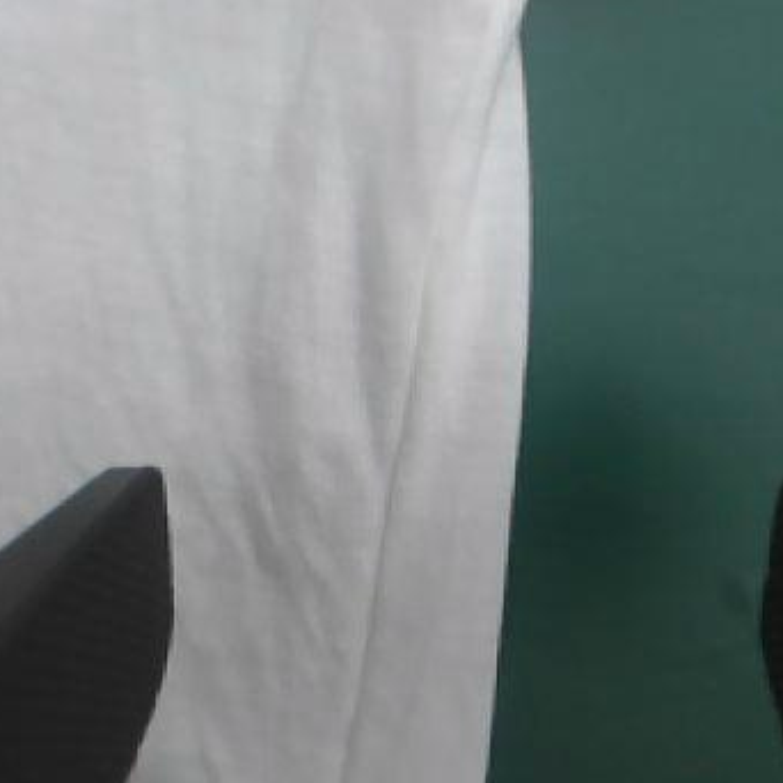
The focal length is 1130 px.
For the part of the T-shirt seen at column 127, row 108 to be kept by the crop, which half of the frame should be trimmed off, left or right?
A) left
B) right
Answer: B
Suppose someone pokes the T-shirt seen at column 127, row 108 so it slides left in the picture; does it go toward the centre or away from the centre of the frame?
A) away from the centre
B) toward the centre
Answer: A
